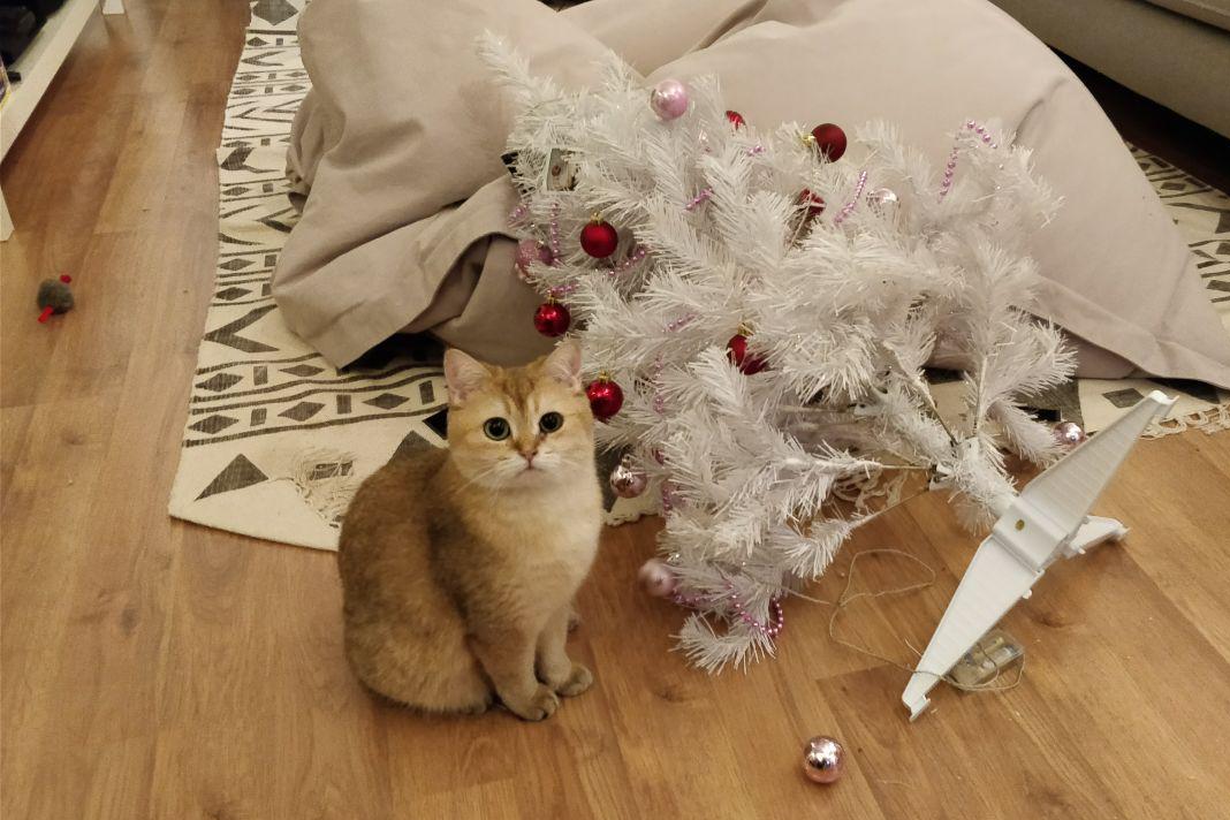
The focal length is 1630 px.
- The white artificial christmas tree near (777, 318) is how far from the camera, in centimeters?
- 153.7 centimeters
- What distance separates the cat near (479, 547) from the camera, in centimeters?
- 140.3 centimeters
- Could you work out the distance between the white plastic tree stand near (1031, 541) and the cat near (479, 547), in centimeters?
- 51.6 centimeters
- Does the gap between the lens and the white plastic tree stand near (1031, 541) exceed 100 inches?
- no
